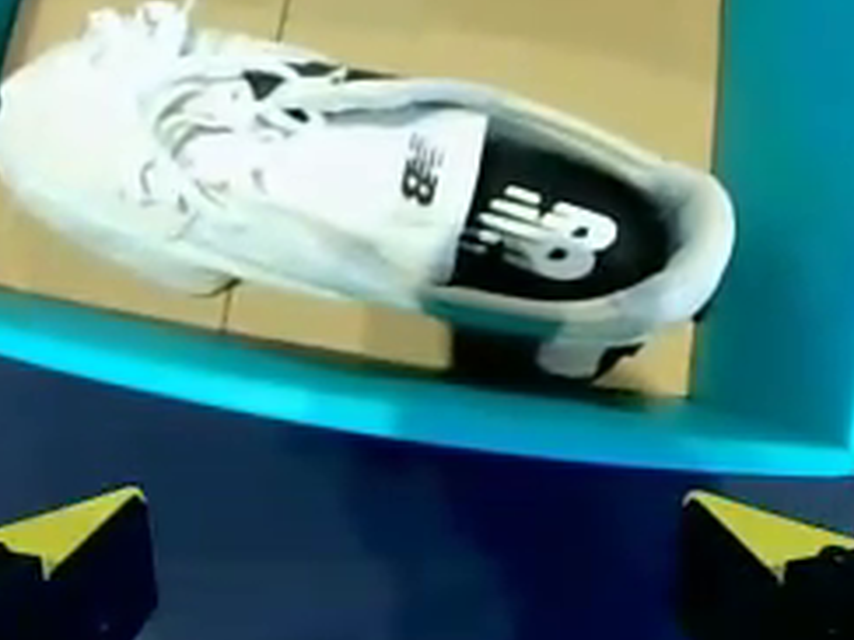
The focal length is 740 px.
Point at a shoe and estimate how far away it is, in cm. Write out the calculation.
Position in the image: (201, 155)
Edge pixels: (325, 296), (394, 79)
Size in pixels = sqrt((394 - 325)^2 + (296 - 79)^2) = 228 px
Real size ≈ 7.2 cm
Distance = focal length * real size / size in pixels = 740 * 7.2 / 228 = 23.4 cm
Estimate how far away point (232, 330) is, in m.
0.317
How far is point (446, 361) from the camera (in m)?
0.319
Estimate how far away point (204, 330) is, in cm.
31.1
